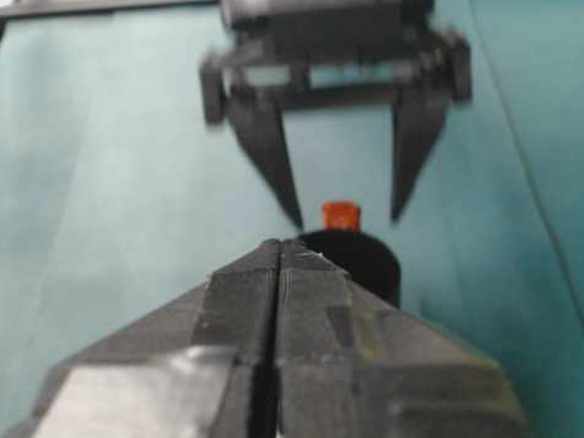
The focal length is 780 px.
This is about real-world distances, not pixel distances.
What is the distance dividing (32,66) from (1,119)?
0.089 meters

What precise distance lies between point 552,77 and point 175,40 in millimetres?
354

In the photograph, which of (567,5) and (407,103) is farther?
(567,5)

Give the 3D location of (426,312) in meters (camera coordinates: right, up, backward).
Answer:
(0.082, -0.057, -0.466)

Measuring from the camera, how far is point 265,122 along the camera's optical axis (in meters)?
0.362

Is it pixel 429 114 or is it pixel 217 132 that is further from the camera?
pixel 217 132

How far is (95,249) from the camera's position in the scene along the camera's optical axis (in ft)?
1.767

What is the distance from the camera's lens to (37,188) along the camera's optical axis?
60.0cm

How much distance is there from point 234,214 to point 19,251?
0.502 ft

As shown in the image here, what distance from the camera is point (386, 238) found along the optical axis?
520 mm

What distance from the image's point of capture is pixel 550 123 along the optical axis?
0.602 metres

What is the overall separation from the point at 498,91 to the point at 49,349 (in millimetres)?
408

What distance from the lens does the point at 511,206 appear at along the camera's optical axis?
533mm

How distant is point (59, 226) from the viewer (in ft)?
1.843

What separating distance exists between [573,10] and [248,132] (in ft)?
1.635

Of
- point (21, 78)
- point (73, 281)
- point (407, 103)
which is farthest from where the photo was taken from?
point (21, 78)

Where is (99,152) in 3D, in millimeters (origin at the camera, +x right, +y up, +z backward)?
(-154, 53, -628)

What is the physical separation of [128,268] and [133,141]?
15.0 cm

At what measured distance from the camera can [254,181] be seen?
580mm

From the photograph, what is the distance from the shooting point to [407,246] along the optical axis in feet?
1.680

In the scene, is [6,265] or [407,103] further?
[6,265]

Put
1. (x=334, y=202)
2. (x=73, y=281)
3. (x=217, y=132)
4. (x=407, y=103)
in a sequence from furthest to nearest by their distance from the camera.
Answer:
(x=217, y=132) > (x=73, y=281) > (x=334, y=202) > (x=407, y=103)

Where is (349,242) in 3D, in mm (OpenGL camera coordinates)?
(31, -13, -423)
